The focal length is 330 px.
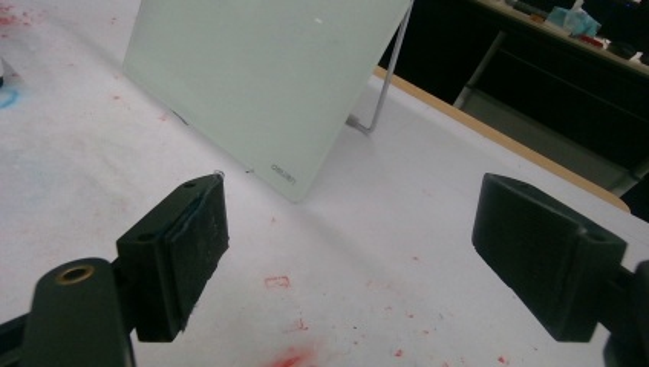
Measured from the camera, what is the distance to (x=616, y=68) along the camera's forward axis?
91.1 centimetres

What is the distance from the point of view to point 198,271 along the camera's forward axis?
79mm

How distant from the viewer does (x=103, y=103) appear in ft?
0.865

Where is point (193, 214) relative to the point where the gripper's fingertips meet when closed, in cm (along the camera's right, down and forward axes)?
(-3.9, 0.1, -3.6)

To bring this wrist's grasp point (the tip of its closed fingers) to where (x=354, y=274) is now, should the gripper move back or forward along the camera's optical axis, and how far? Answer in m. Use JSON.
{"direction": "forward", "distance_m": 0.100}

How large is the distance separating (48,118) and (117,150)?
0.056 m

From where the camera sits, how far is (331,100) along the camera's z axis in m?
0.222

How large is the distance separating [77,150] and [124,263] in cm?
20.3

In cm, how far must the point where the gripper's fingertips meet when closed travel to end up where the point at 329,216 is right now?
13.3

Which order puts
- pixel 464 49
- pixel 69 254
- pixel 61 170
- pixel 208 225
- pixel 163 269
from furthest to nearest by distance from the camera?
pixel 464 49 → pixel 61 170 → pixel 69 254 → pixel 208 225 → pixel 163 269

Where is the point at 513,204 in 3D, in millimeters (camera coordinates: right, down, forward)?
(49, 5, 85)

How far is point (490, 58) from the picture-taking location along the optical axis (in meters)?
1.507

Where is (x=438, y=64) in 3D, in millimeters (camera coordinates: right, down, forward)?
(571, -588, 1651)

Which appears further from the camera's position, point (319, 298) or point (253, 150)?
point (253, 150)

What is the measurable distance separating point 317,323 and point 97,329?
0.481 feet

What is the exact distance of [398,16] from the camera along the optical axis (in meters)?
0.198

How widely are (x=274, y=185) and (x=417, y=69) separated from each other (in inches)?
65.63

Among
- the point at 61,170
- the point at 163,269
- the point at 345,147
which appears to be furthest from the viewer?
the point at 345,147

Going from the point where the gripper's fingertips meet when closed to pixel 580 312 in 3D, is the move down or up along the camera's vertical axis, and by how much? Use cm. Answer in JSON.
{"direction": "down", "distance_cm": 2.1}

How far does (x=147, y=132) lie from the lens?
25.3cm

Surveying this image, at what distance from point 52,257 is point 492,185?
199 mm

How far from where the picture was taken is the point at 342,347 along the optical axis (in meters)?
0.174

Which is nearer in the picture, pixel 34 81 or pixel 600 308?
pixel 600 308

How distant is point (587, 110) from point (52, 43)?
5.732ft

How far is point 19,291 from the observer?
149 mm

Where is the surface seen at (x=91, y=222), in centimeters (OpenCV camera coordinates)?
(-13.0, 2.2, 18.4)

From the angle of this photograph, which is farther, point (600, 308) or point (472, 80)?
point (472, 80)
